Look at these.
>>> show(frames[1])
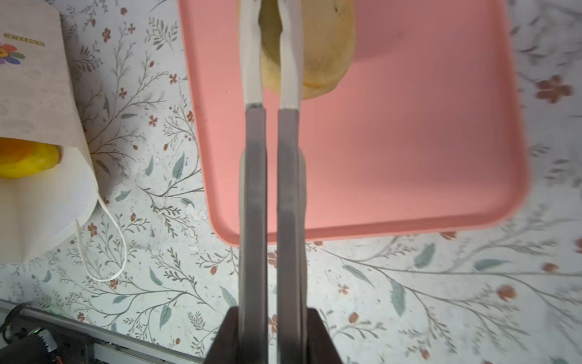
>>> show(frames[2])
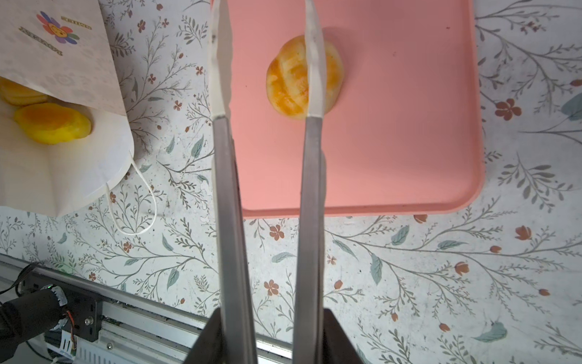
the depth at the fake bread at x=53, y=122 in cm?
32.9
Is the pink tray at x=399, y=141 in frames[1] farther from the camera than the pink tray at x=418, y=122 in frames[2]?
no
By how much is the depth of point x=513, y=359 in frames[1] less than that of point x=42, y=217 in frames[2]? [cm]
21.4
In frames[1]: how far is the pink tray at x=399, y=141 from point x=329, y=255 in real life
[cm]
11.3
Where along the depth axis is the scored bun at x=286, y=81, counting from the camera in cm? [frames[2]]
24.1
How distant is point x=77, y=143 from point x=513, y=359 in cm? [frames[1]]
43.7
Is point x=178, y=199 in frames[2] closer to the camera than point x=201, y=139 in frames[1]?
no
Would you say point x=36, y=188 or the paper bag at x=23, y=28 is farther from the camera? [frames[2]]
point x=36, y=188
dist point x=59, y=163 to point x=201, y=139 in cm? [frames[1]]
26.0
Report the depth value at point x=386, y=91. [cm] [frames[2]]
25.8
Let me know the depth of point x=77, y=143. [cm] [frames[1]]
24.7
